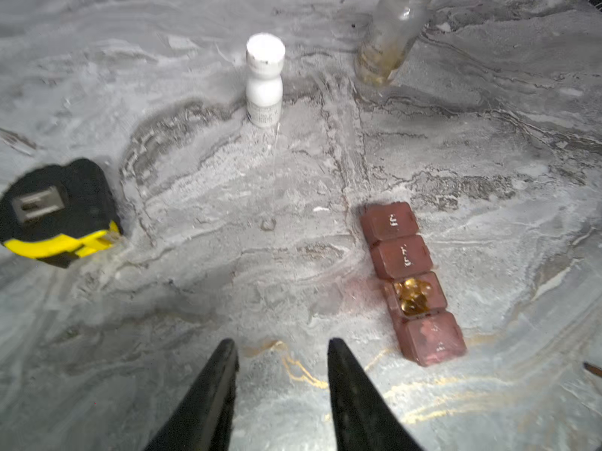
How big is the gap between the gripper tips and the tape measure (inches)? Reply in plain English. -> Straight-line range from the fingertips to the tape measure: 7.4 inches.
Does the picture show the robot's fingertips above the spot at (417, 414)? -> Yes.
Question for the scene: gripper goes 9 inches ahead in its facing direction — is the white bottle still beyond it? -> No.
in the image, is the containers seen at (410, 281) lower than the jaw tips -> No.
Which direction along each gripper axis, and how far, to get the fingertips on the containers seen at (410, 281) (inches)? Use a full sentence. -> In the end effector's own frame, reaching the containers seen at (410, 281) takes a move of 4.0 inches to the right, 1.8 inches down and 3.5 inches forward.
